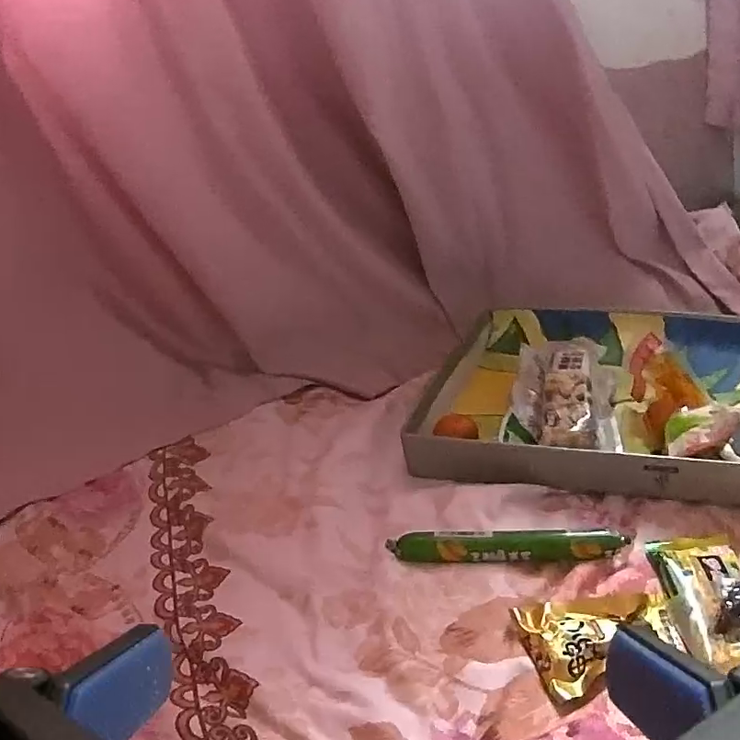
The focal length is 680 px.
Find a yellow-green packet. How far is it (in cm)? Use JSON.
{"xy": [699, 574], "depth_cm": 36.5}
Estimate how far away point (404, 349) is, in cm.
68.6
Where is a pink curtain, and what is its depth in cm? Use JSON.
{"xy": [64, 151], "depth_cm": 49.4}
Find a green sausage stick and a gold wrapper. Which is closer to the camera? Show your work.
Green sausage stick: pixel (510, 543), depth ≈ 40.6 cm
Gold wrapper: pixel (570, 643), depth ≈ 34.1 cm
Depths: 34.1 < 40.6
Answer: gold wrapper
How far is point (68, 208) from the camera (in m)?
0.54
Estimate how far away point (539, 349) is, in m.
0.55
